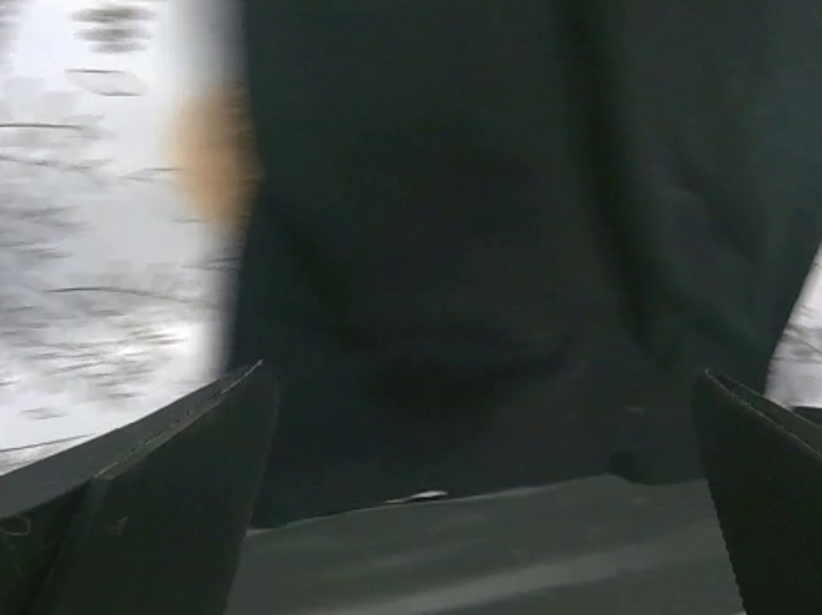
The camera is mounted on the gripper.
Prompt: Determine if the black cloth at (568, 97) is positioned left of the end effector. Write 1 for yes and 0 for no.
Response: 0

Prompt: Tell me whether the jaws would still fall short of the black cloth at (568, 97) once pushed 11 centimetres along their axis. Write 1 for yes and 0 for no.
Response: 0

